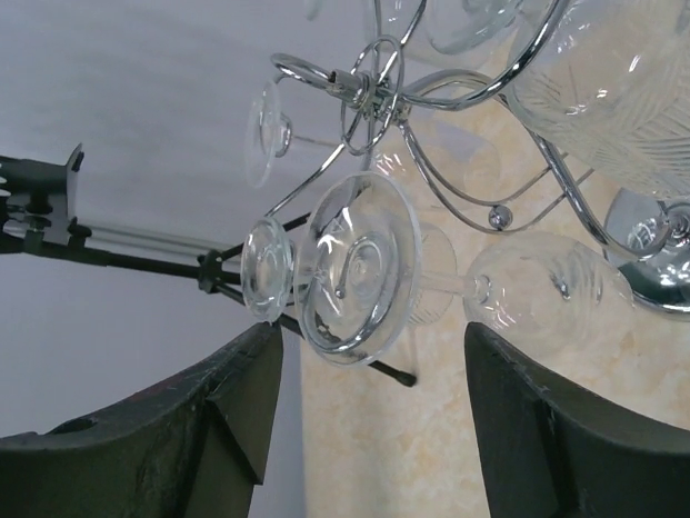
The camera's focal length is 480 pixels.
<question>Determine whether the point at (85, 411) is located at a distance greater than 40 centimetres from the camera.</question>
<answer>Yes.</answer>
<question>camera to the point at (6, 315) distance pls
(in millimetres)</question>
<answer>About 838 millimetres.</answer>
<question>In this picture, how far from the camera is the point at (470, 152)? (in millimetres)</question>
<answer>About 649 millimetres.</answer>
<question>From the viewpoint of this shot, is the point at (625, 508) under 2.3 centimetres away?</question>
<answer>No.</answer>
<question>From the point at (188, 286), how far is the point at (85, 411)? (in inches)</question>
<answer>About 11.6 inches.</answer>
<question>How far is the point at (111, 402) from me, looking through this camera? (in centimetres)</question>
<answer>About 85.6 centimetres.</answer>
